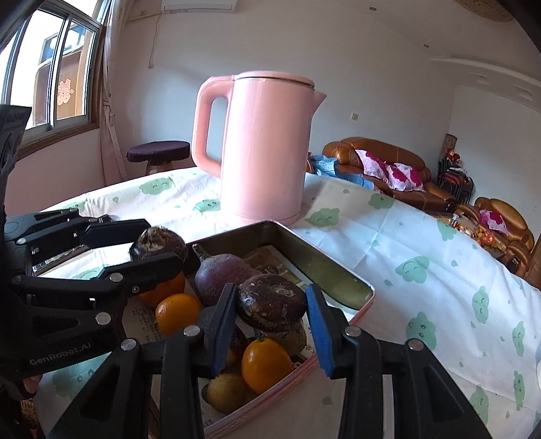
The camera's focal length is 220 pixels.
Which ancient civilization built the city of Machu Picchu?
The Inca

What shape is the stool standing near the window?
The stool has a round seat.

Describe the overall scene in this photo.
A black gripper reaches over a container of fruit and vegetables on a table with a white cloth patterned in green. A pink jug stands behind the container. In the background are brown leather seats with pink and white cushions, a window and pale walls.

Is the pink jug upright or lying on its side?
The pink jug is standing upright.

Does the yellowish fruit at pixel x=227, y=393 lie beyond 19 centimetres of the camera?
no

